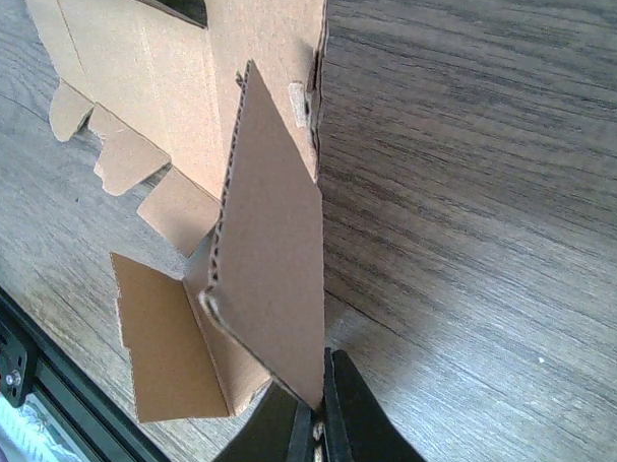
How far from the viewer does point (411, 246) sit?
0.19 metres

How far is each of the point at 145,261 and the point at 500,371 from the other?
0.24 meters

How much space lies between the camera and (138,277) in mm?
223

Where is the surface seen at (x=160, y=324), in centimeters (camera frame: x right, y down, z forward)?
(-8.1, 5.1, 21.6)

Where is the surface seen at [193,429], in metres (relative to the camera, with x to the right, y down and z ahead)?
(-0.079, 0.137, 0.273)

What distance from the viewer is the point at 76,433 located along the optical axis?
1.139 ft

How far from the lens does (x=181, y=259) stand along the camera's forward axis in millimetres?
268

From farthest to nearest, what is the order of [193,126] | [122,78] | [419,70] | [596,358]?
1. [122,78]
2. [193,126]
3. [419,70]
4. [596,358]

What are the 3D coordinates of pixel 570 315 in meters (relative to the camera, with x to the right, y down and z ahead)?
(0.106, 0.034, 0.158)

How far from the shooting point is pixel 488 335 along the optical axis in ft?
0.57

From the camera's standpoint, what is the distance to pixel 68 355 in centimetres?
34.9

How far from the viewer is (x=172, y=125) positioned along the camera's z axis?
24.0cm

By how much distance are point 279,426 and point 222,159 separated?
17.3 cm

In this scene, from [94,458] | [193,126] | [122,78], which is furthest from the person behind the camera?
[94,458]

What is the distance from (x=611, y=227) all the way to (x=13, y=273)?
477mm

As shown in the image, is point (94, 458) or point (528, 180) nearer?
point (528, 180)

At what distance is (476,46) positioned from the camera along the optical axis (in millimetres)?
170

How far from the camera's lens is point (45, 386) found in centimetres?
37.0

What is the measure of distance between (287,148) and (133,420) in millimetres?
306

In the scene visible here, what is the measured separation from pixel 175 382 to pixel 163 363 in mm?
12

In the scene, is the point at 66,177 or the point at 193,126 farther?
the point at 66,177

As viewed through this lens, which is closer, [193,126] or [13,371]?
[193,126]

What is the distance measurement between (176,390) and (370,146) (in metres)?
0.16
